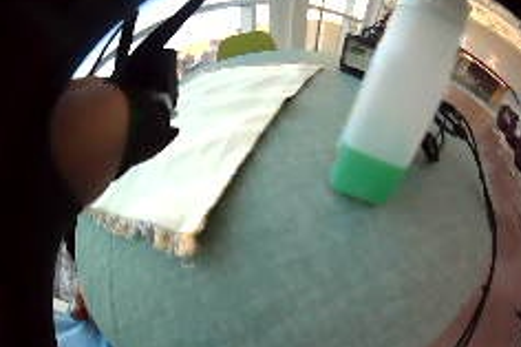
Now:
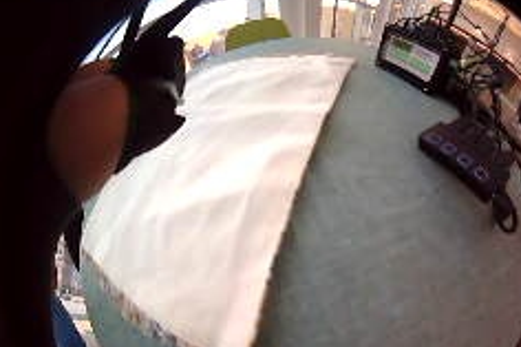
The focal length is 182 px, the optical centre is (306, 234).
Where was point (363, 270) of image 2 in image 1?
[307, 173]
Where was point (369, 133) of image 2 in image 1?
[321, 108]
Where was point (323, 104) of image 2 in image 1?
[287, 93]
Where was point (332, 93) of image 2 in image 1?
[295, 88]
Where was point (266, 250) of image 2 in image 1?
[240, 162]
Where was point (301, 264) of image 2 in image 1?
[263, 170]
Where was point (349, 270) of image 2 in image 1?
[297, 172]
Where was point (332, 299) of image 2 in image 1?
[283, 188]
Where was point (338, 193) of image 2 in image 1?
[293, 136]
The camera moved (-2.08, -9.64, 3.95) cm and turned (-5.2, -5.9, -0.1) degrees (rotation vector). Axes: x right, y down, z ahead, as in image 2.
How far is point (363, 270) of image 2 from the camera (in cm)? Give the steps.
In image 1: (307, 173)
Lens distortion: small
With the camera's turn undone = (307, 173) rotated by (5.2, 5.9, 0.1) degrees = (326, 154)
Parallax in y = 154 - 270 = -116 px
Pixels from centre = 154 - 234 = -80 px
Depth = (focal length * move down - pixels from centre * move ahead) / parallax = (182 * (-9.64) - (-80) * 3.95) / (-116) = (-1754.48 - (-316)) / (-116) = -1438.48 / (-116) = 12.4 cm
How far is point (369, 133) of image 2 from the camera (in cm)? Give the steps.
In image 1: (321, 108)
Lens distortion: too large to triangulate
Depth by eye ~ 15.9 cm
